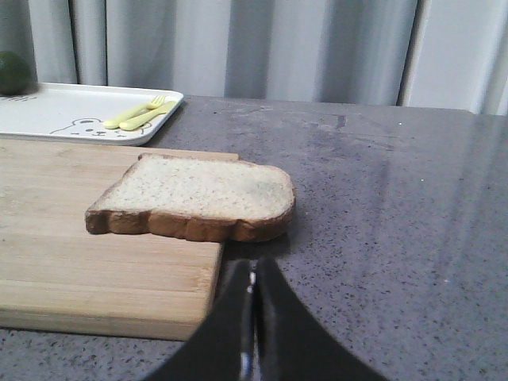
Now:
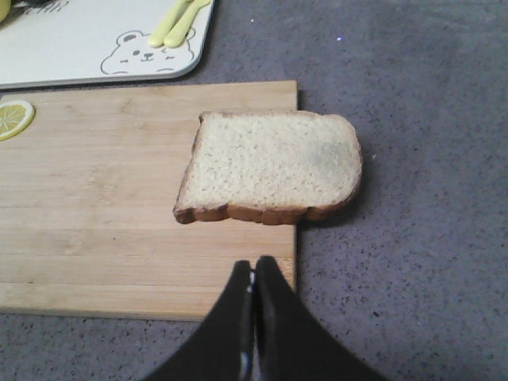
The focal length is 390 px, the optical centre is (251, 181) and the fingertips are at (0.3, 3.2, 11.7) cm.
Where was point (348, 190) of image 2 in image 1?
[279, 212]
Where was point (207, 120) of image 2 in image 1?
[146, 158]
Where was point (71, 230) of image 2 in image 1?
out of view
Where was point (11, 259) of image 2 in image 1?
out of view
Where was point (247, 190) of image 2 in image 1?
[174, 203]
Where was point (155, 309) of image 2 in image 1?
[28, 303]
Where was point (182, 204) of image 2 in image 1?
[98, 207]
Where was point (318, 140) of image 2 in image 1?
[254, 179]
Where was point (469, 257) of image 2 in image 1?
[402, 291]
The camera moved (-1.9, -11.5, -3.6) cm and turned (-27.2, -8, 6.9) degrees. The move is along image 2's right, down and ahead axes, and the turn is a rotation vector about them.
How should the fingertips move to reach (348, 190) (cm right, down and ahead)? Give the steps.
In image 1: (279, 212)
Lens distortion: small
Corrected for the turn = (279, 212) rotated by (27.2, 8, -6.9) degrees = (332, 9)
Disparity in y = 9 - 190 = -181 px
Pixels from centre = 9 - 181 = -172 px
Depth = (focal length * move down - pixels from centre * move ahead) / disparity = (390 * (-11.5) - (-172) * (-3.6)) / (-181) = (-4485 - 619.2) / (-181) = -5104.2 / (-181) = 28.2 cm
Right of the camera = (x - centre x) * depth / focal length = (348 - 251) * 28.2 / 390 = 7.0 cm
Down from the camera = (y - centre y) * depth / focal length = (190 - 181) * 28.2 / 390 = 0.7 cm
Offset = (right, down, depth) - fingertips = (7.0, 0.7, 28.2) - (0.3, 3.2, 11.7) = (6.7, -2.5, 16.5) cm
Between the fingers? no
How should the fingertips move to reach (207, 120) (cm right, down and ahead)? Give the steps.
In image 1: (146, 158)
Lens distortion: small
Corrected for the turn = (146, 158) rotated by (27.2, 8, -6.9) degrees = (178, -33)
Disparity in y = -33 - 120 = -153 px
Pixels from centre = -33 - 181 = -214 px
Depth = (focal length * move down - pixels from centre * move ahead) / disparity = (390 * (-11.5) - (-214) * (-3.6)) / (-153) = (-4485 - 770.4) / (-153) = -5255.4 / (-153) = 34.3 cm
Right of the camera = (x - centre x) * depth / focal length = (207 - 251) * 34.3 / 390 = -3.9 cm
Down from the camera = (y - centre y) * depth / focal length = (120 - 181) * 34.3 / 390 = -5.4 cm
Offset = (right, down, depth) - fingertips = (-3.9, -5.4, 34.3) - (0.3, 3.2, 11.7) = (-4.2, -8.6, 22.6) cm
Between the fingers? no
